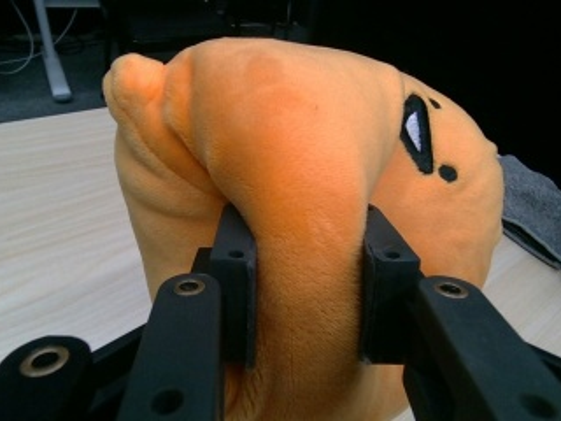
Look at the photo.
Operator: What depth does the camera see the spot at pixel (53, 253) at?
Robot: about 0.300 meters
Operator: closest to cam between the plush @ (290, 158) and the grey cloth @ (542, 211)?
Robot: the plush
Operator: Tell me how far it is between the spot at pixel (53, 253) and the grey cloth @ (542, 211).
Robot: about 0.504 meters
